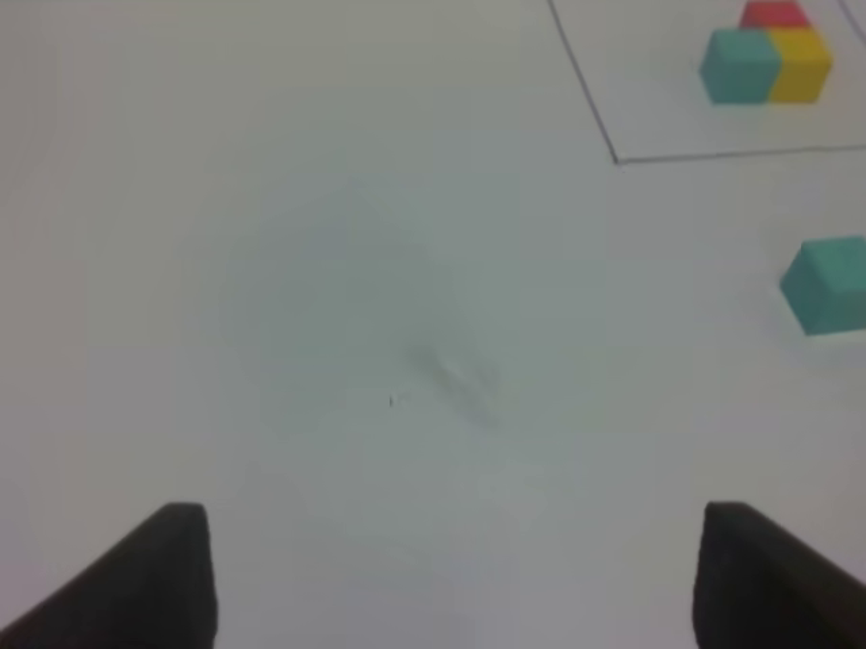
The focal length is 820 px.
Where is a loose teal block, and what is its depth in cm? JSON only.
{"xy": [828, 284], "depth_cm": 45.4}
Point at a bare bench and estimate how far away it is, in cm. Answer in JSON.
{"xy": [340, 271], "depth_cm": 49.3}
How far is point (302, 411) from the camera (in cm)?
43.1
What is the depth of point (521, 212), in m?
0.529
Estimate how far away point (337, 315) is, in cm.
47.2
